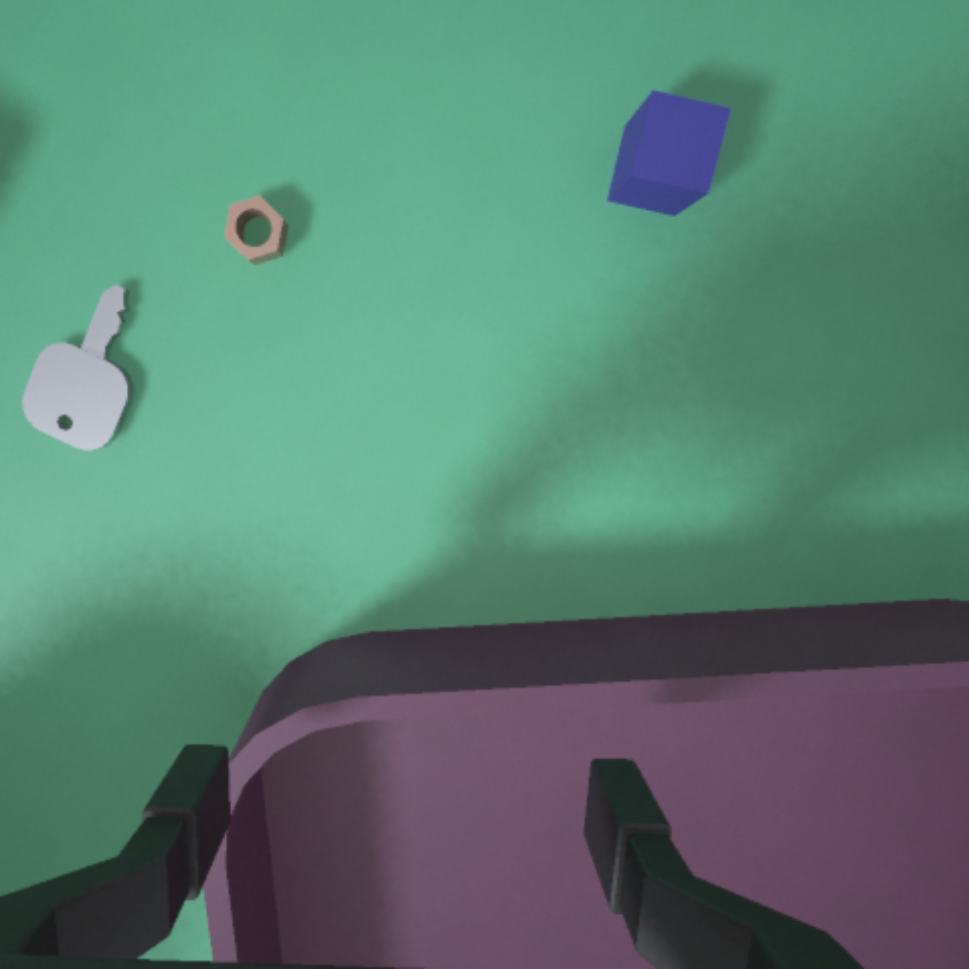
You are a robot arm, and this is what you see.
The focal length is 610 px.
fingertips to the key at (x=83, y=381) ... 4.9 inches.
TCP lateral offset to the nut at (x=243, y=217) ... Left: 1.6 inches.
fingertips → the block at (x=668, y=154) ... 5.7 inches.
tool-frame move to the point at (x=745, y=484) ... Right: 3.5 inches, up: 1.9 inches, forward: 2.3 inches.
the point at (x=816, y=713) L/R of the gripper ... Right.
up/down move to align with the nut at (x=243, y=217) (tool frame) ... Up: 4.5 inches.
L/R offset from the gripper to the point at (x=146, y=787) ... Left: 3.1 inches.
